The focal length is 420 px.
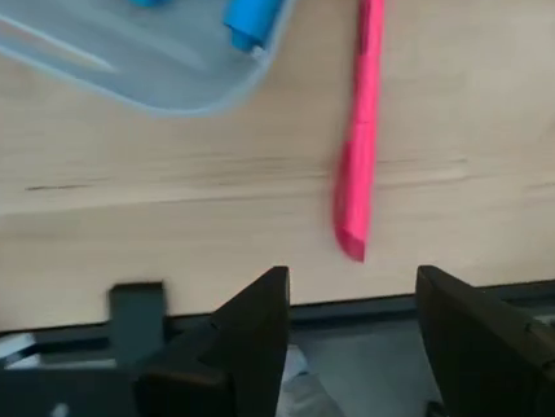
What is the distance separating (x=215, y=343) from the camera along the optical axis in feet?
0.22

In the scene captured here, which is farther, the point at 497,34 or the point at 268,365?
the point at 497,34

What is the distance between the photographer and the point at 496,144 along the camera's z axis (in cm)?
18.4

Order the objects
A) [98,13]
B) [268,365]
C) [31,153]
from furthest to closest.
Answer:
[31,153] > [98,13] > [268,365]

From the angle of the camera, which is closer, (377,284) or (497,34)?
(497,34)

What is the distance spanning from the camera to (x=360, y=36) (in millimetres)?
171

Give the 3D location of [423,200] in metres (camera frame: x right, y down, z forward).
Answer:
(0.069, -0.004, 0.192)

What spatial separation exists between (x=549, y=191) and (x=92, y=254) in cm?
21.9

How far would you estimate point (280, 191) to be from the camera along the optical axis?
0.631 ft

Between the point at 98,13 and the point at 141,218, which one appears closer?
the point at 98,13

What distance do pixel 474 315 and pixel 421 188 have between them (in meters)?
0.12

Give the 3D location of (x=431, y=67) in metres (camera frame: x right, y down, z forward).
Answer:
(0.066, -0.060, 0.175)

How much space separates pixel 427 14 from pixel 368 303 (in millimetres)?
135

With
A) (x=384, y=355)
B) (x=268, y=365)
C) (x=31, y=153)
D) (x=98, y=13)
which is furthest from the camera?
(x=384, y=355)

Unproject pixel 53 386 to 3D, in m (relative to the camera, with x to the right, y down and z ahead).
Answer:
(-0.019, 0.015, 0.037)

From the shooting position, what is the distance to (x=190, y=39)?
0.17 metres

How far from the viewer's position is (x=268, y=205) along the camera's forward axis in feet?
0.64

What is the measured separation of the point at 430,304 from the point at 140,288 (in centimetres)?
15.1

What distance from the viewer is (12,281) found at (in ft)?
0.68

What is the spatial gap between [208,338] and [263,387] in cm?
1.7

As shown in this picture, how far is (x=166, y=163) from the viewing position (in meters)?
0.19

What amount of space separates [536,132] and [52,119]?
0.698ft

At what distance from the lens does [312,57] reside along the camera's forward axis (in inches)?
6.89
